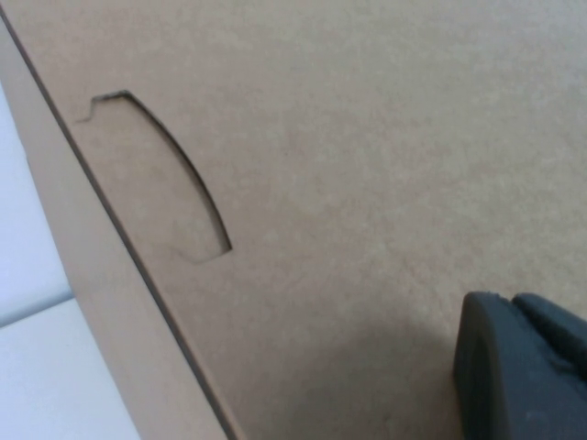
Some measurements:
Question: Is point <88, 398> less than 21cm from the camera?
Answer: No

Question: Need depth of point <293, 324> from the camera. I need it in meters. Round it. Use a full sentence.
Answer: The estimated depth of point <293, 324> from the camera is 0.12m.

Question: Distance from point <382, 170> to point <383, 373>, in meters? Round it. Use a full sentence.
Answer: The actual distance between point <383, 373> and point <382, 170> is close to 0.05m.

